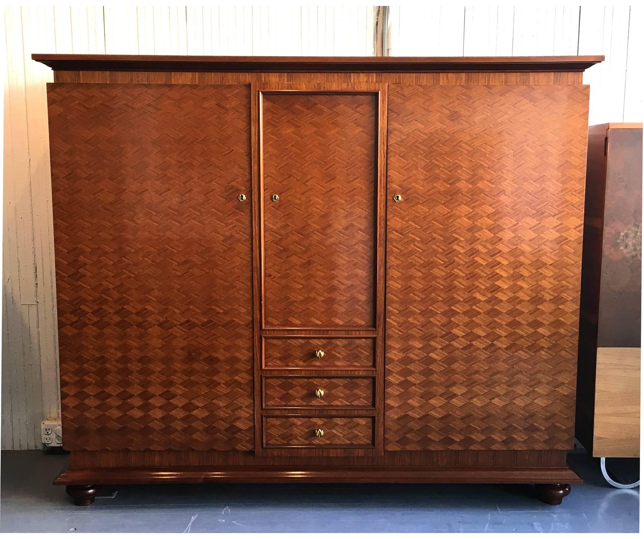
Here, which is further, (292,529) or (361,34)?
(361,34)

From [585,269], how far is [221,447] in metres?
1.76

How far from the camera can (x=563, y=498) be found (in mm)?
2172

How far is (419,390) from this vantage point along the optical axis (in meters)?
2.04

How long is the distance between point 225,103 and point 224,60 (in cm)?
15

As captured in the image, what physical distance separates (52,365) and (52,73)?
1444 mm

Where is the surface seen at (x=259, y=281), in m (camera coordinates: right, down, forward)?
(-0.25, 0.05, 2.00)

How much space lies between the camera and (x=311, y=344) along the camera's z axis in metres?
2.04

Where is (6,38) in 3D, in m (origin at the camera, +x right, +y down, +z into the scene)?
(-1.50, -1.10, 2.39)

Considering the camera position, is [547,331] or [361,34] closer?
[547,331]

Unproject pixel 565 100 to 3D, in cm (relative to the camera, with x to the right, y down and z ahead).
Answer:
(93, -65, 192)

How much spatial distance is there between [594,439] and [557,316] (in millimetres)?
608

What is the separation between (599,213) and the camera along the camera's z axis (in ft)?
6.88

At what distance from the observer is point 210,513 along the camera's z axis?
6.78ft

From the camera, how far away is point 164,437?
205 centimetres

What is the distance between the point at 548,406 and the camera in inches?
80.4

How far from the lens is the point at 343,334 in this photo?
2.03 meters

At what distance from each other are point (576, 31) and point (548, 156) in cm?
98

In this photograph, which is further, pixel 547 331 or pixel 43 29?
pixel 43 29

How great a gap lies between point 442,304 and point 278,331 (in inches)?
26.1

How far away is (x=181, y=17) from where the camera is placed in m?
2.42
